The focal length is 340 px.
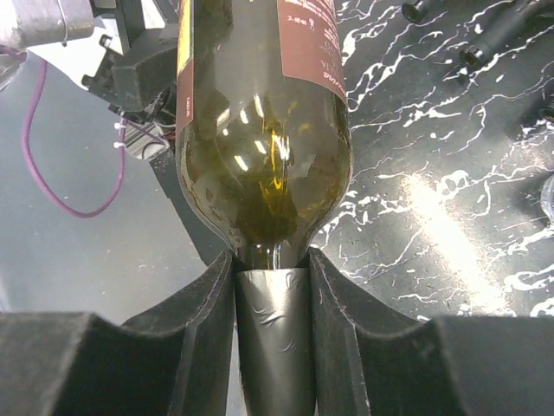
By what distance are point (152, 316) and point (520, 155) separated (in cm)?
43.7

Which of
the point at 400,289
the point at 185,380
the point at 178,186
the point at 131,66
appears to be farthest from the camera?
the point at 178,186

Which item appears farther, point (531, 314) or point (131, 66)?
point (531, 314)

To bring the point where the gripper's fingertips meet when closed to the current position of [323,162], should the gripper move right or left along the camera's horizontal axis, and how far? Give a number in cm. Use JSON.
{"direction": "right", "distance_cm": 1.8}

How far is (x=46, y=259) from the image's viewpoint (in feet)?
1.83

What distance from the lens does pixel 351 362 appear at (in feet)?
0.22

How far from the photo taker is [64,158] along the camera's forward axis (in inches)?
21.89

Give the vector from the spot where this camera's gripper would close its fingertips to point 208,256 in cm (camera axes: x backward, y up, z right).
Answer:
(-32.7, -4.4, -9.5)

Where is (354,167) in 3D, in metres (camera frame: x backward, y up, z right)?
(-0.428, 0.055, 0.097)

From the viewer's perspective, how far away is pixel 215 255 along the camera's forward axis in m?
0.47

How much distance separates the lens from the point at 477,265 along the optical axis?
0.39 m

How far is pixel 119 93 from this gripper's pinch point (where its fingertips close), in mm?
102

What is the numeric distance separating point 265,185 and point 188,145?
0.03 m

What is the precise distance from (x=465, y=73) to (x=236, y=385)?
0.49 m

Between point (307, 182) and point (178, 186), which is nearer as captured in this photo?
point (307, 182)

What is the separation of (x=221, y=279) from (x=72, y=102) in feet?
1.94

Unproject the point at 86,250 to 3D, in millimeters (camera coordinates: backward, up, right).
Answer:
(-534, -62, -302)

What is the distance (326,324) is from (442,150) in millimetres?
370

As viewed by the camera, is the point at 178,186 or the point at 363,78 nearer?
the point at 363,78

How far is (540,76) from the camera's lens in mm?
377

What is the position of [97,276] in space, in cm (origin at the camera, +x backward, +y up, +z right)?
(-52.7, -10.1, -28.2)

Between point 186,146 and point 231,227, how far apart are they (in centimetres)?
3.4

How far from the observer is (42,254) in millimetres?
560

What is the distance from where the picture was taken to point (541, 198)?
0.37 metres

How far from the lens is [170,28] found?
0.678 feet

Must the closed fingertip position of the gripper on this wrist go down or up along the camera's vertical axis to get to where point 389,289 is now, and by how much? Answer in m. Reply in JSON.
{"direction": "down", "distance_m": 0.074}

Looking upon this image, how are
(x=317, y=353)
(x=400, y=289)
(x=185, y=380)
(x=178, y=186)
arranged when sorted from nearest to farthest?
(x=185, y=380), (x=317, y=353), (x=400, y=289), (x=178, y=186)
